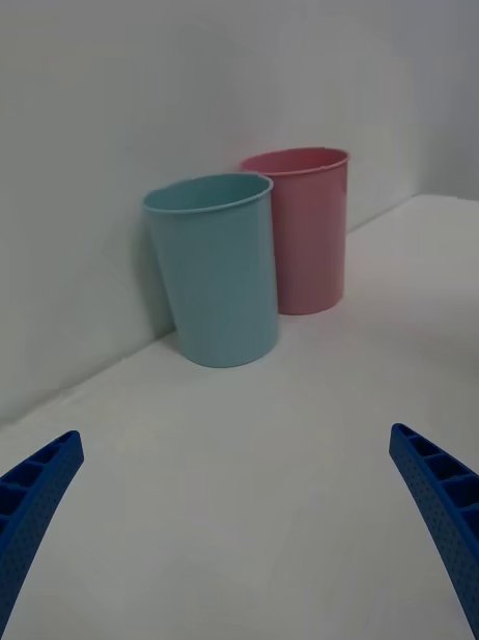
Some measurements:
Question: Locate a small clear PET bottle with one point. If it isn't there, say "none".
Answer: none

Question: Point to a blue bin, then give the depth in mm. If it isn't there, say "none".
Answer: (219, 277), 489 mm

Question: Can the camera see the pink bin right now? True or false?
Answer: true

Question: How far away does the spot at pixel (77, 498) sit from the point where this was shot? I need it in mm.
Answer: The depth is 412 mm.

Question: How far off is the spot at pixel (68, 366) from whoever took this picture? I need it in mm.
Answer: The spot at pixel (68, 366) sits about 555 mm away.

